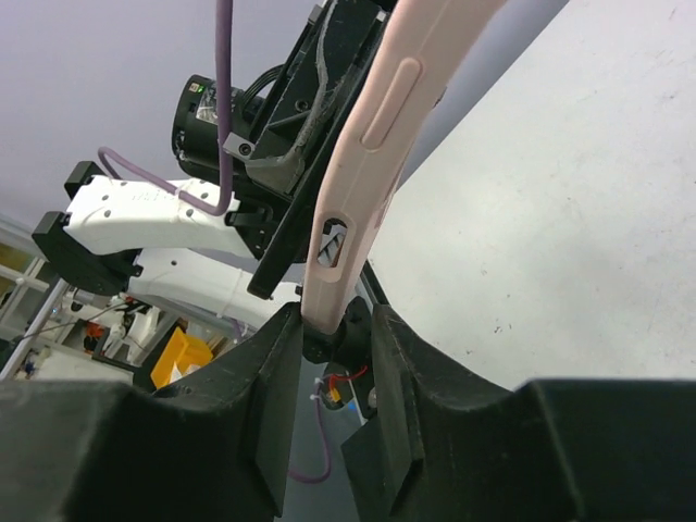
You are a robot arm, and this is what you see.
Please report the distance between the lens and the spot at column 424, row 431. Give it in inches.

2.1 in

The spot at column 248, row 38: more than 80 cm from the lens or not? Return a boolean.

false

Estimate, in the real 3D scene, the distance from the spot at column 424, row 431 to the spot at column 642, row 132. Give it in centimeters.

54.6 cm

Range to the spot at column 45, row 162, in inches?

25.9 in

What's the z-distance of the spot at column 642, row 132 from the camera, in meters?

0.468 m

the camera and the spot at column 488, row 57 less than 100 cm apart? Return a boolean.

true

